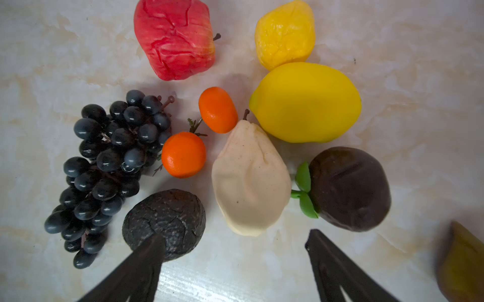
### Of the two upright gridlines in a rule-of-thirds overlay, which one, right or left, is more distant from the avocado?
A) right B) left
A

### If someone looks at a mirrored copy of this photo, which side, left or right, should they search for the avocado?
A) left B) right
B

